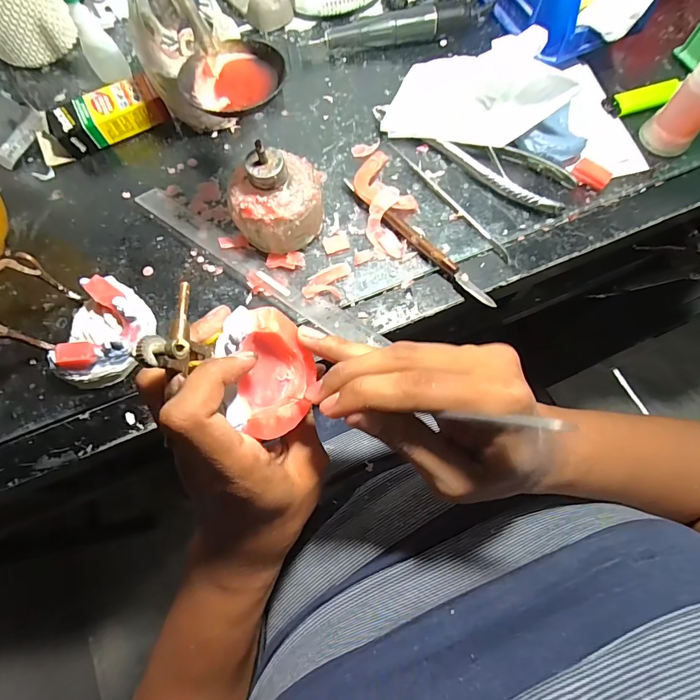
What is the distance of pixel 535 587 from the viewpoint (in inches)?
8.25

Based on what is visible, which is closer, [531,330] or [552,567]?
[552,567]

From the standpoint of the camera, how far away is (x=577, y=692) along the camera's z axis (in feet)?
0.531

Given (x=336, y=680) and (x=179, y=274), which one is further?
(x=179, y=274)

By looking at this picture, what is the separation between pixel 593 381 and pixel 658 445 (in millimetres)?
863

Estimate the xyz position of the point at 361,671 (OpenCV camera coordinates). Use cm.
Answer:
(0.6, 16.6, 20.3)

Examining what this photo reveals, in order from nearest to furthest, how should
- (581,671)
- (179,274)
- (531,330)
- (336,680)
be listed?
(581,671) → (336,680) → (179,274) → (531,330)

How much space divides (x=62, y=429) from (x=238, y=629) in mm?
196

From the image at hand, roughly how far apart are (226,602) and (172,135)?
0.401m

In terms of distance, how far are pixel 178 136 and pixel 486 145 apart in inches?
11.52

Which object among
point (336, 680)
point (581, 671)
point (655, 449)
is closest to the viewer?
point (581, 671)

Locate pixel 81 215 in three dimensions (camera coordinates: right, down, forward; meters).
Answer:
(-0.243, -0.122, 0.356)

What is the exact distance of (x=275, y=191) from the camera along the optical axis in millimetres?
294

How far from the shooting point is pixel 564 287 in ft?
1.489

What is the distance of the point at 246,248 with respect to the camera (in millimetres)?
339

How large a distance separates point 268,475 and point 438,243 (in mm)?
242

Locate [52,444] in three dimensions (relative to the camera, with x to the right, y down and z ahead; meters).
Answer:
(-0.223, 0.071, 0.295)

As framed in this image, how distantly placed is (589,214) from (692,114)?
0.357 ft

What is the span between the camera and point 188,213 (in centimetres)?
34.9

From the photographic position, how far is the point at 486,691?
0.577 feet

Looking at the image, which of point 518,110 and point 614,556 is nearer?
point 614,556

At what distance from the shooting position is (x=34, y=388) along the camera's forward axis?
1.009 feet

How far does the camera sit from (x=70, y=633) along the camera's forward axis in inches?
26.35
